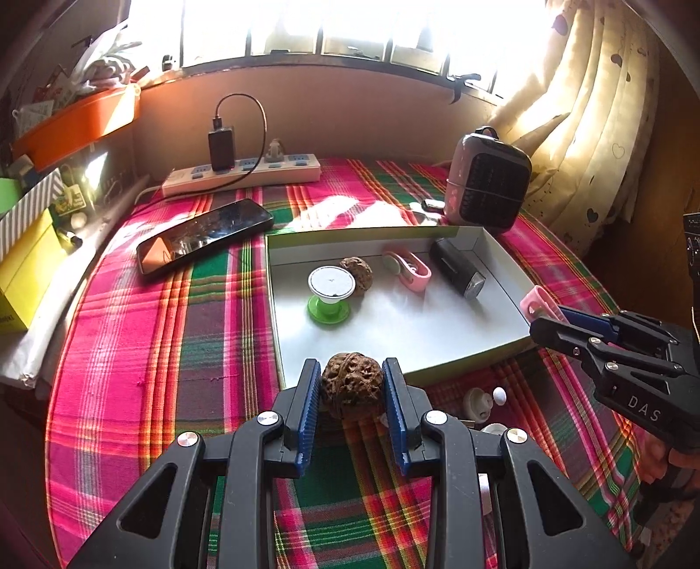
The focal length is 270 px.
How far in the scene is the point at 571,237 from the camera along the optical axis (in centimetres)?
69.8

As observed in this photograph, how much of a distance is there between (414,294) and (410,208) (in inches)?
6.93

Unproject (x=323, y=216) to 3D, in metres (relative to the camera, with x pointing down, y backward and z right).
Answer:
(-0.097, -0.314, -0.032)

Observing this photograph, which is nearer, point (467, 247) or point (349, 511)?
point (349, 511)

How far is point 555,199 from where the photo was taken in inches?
23.00

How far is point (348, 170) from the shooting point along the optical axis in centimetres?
44.8

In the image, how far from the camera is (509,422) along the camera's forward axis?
16.3 cm

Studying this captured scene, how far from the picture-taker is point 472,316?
0.232 metres

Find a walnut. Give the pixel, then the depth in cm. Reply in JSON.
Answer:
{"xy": [350, 385], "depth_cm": 10.4}

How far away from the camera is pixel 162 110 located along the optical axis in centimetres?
33.8

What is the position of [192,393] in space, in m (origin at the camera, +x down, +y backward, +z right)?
(0.066, -0.155, -0.108)

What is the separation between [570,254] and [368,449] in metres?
0.492

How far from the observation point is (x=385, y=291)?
0.786 ft

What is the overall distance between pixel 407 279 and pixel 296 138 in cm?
41.4

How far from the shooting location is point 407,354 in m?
0.197

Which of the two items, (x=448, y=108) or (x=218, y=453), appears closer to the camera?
(x=218, y=453)

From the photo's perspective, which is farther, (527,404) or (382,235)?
(382,235)

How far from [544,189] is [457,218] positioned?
55.6 centimetres
